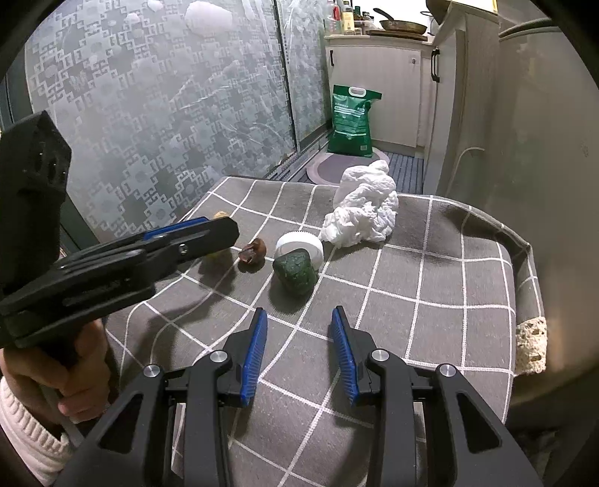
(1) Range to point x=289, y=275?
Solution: 0.129 m
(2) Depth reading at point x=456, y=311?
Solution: 0.111 m
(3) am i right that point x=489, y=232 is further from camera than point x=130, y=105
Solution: no
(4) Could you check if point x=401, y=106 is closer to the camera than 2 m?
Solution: yes
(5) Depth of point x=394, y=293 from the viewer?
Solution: 0.135 m
